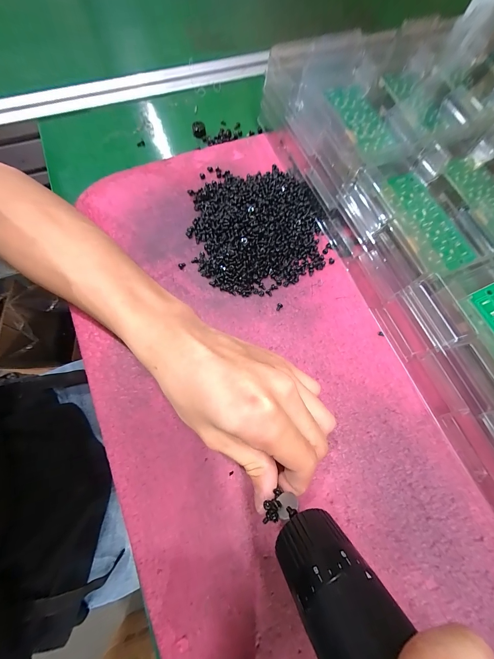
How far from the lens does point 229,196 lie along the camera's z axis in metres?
0.258

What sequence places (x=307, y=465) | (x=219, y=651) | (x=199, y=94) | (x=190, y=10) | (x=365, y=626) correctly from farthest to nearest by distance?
(x=190, y=10)
(x=199, y=94)
(x=219, y=651)
(x=307, y=465)
(x=365, y=626)

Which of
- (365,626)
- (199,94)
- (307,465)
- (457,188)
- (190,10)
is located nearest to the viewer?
(365,626)

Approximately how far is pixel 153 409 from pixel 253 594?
14.0cm

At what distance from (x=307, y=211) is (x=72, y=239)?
0.672 ft

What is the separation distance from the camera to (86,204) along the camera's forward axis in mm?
263

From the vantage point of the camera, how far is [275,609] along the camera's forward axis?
0.577 ft

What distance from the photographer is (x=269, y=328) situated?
0.234 m

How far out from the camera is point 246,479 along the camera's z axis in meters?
0.197

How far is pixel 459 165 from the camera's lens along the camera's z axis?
0.787 ft

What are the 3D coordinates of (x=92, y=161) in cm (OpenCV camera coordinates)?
(-16.8, -18.2, 29.1)

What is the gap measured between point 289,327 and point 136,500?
17.4 centimetres

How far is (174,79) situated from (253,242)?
10.37 inches

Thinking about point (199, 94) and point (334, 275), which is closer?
point (334, 275)

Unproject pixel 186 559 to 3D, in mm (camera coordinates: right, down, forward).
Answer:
(-41, 155, 181)

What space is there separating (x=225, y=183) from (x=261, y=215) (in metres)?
0.059

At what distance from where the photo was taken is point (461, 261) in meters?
0.214

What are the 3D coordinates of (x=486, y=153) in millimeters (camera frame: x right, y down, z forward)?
(226, -165, 253)

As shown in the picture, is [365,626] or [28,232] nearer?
[365,626]

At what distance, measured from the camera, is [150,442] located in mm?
201

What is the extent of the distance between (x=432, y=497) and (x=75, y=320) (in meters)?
0.315

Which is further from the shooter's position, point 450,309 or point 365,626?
point 450,309

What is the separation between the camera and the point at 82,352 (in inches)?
8.60
